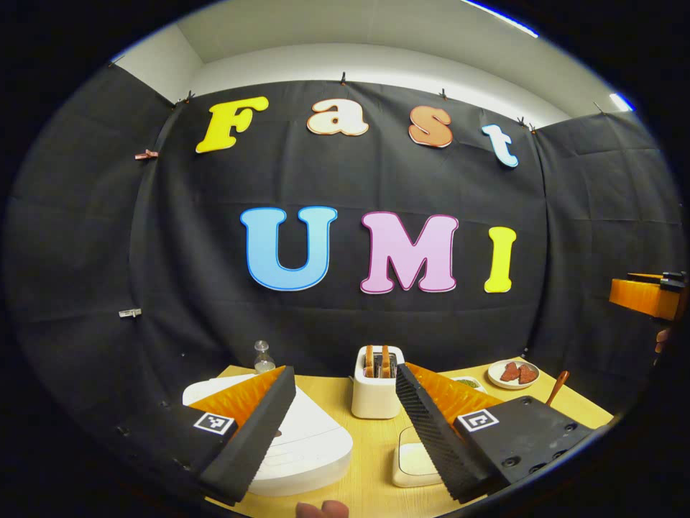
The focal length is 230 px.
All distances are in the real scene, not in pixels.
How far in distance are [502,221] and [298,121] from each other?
0.932 meters

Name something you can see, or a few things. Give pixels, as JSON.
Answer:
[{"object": "closed white rice cooker", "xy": [302, 446]}, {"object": "pale wooden counter", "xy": [374, 439]}]

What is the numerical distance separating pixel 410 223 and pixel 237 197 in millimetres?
622

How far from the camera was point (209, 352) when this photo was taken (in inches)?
28.94

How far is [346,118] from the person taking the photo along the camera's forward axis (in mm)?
762

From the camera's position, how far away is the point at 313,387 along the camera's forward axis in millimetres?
639

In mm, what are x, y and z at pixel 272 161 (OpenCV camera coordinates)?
(-266, -408, 746)

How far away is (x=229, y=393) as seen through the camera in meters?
0.092

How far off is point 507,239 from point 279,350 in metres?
1.019

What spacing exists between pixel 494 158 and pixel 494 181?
5.09 inches

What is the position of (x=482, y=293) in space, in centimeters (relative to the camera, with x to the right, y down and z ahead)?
(53.7, 14.8, 77.3)

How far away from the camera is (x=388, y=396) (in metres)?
0.439

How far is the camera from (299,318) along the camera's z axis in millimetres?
761

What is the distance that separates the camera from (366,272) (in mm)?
773

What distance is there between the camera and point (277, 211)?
0.750m
